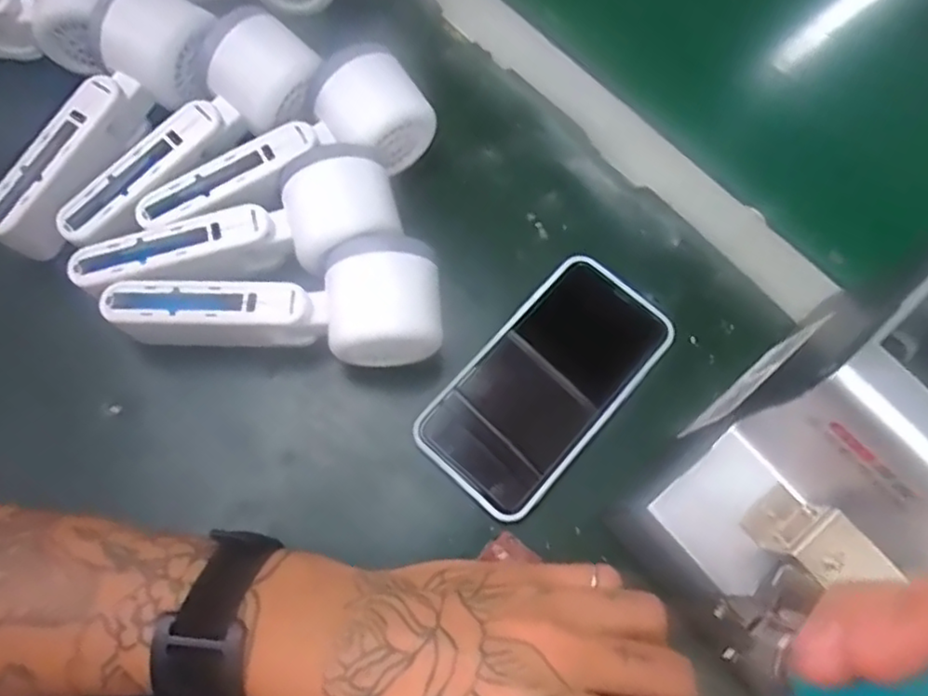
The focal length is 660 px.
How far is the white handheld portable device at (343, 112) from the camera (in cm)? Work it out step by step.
Opposite edges: (142, 228), (383, 48)
Real size parallel to the image plane ≈ 16.3 cm
Apparent size = √((383 - 142)² + (228 - 48)²) = 301 px
Depth = focal length · real size / apparent size = 660 · 16.3 / 301 = 35.7 cm
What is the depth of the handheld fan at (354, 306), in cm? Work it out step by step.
Opposite edges: (100, 299), (440, 299)
Real size parallel to the image plane ≈ 17.3 cm
Apparent size = 440 - 100 = 340 px
Depth = focal length · real size / apparent size = 660 · 17.3 / 340 = 33.6 cm
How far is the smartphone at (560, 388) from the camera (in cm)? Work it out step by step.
Opposite edges: (634, 291), (455, 481)
Real size parallel to the image plane ≈ 14.0 cm
Apparent size = √((634 - 455)² + (481 - 291)²) = 261 px
Depth = focal length · real size / apparent size = 660 · 14.0 / 261 = 35.4 cm
